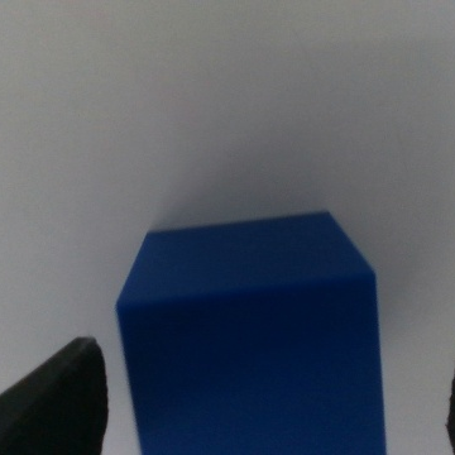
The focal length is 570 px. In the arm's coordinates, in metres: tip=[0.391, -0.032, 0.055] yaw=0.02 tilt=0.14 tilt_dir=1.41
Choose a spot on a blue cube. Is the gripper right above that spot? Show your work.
Blue cube: at (250, 335)
Going straight down, the gripper lands at: (281, 371)
Error right in the picture ≈ -0.007 m
Error up in the picture ≈ 0.008 m
Picture right, in the arm's axes = (cos(yaw), sin(yaw)) = (cos(0.02), sin(0.02)) = (1.000, 0.020)
Picture up, in the arm's axes = (-sin(yaw), cos(yaw)) = (-0.020, 1.000)
Move = error right × picture right + error up × picture up = -0.007 × (1.000, 0.020) + 0.008 × (-0.020, 1.000) = (-0.007, 0.008) m
Target = tip + move = (0.391, -0.032) + (-0.007, 0.008) = (0.384, -0.024) m
Distance to move = √((-0.007)² + 0.008²) = 0.011 m
Lined up (within 0.02 m)? 0.011 < 0.02, so yes
